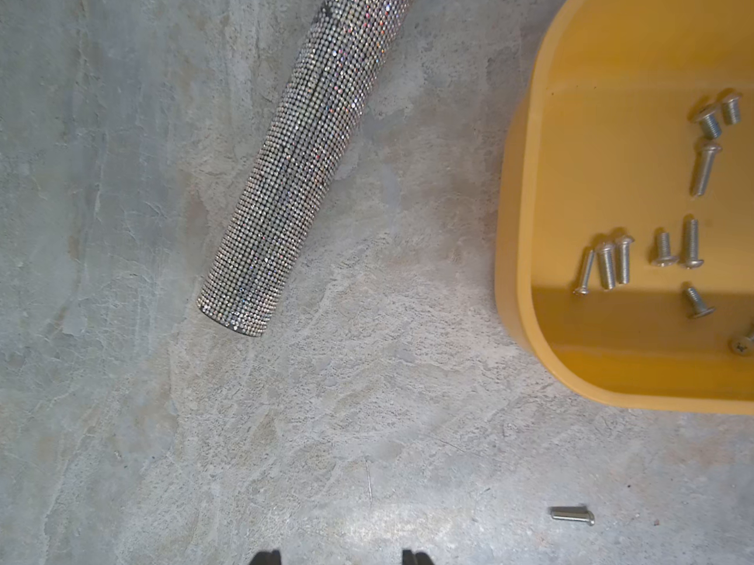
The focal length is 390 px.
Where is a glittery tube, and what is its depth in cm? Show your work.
Pixel: (364, 6)
Endpoints: (269, 128), (340, 159)
Apparent size = √((340 − 269)² + (159 − 128)²) = 77 px
Actual size ≈ 3.5 cm
Distance from the camera = focal length × actual size ÷ apparent size = 390 × 3.5 ÷ 77 = 17.7 cm
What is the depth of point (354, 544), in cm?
23.8
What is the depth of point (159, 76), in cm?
21.7
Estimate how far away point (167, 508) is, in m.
0.240
